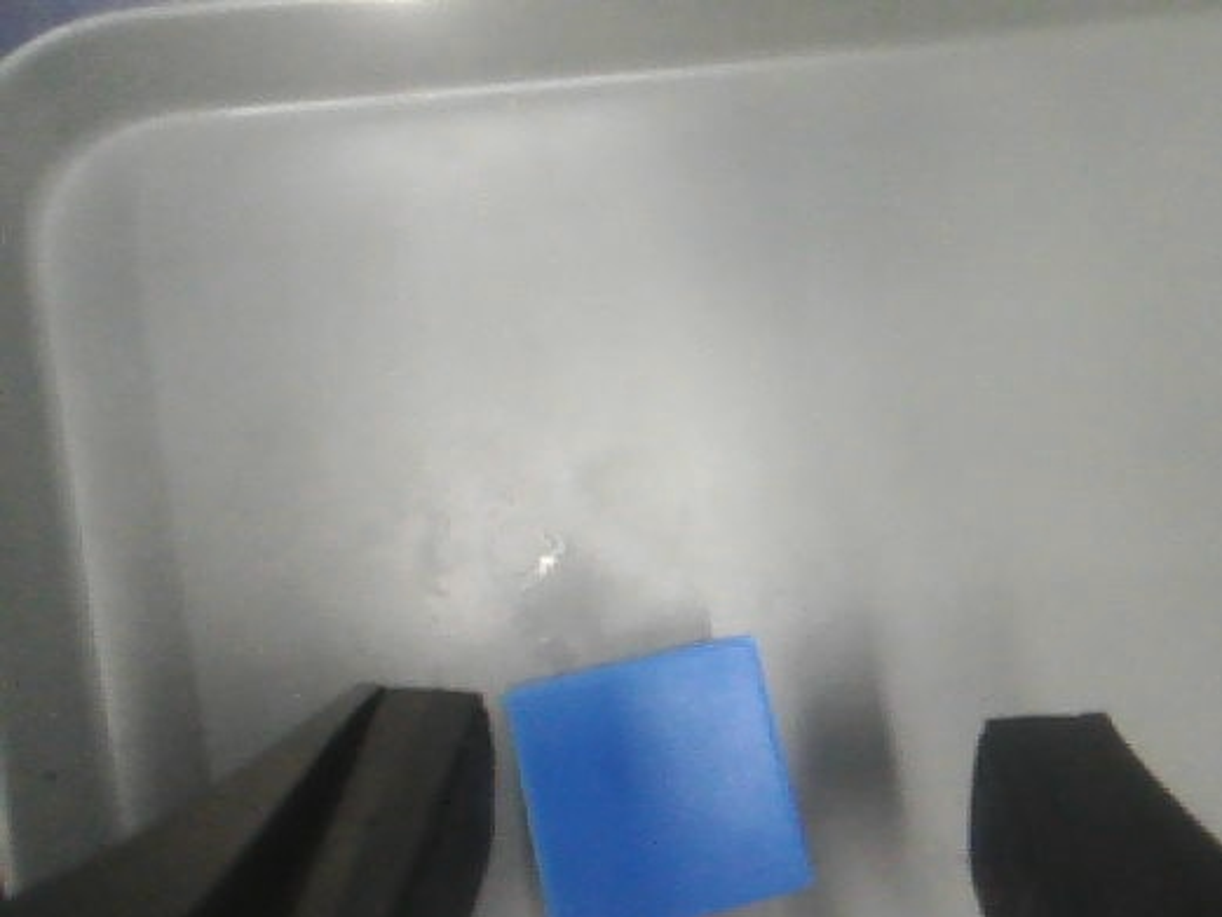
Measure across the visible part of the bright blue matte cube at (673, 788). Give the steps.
Real span ≈ 3.5 cm
Edge pixels: (530, 823), (783, 762)
Span in pixels = √((783 − 530)² + (823 − 762)²) = 260 px
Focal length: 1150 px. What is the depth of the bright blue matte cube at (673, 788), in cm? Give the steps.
Distance = focal length × real span / span in pixels = 1150 × 3.5 / 260 = 15.5 cm
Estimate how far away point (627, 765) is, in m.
0.15
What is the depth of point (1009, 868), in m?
0.10
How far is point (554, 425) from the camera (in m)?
0.20
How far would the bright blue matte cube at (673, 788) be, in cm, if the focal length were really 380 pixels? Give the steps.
Distance = focal length × real span / span in pixels = 380 × 3.5 / 260 = 5.1 cm
